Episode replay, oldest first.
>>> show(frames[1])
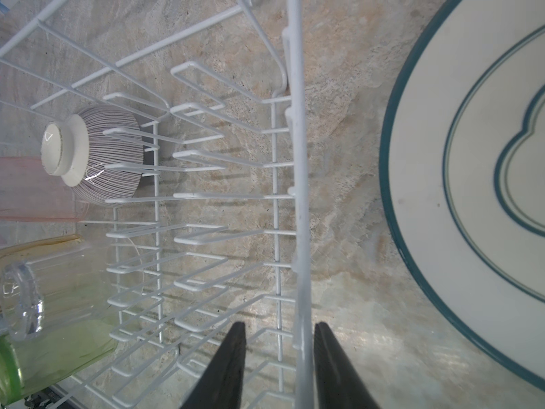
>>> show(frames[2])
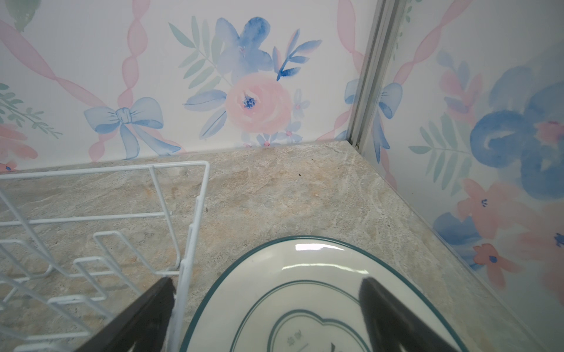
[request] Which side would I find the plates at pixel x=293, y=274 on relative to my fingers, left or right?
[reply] Relative to my fingers, the plates at pixel x=293, y=274 is on my right.
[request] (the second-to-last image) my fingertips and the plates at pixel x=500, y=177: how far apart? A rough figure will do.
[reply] The straight-line distance between the gripper tips and the plates at pixel x=500, y=177 is 14 centimetres.
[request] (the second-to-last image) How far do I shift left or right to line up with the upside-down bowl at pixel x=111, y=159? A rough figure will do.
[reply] The lateral move that lines the hand up with the upside-down bowl at pixel x=111, y=159 is 17 centimetres to the left.
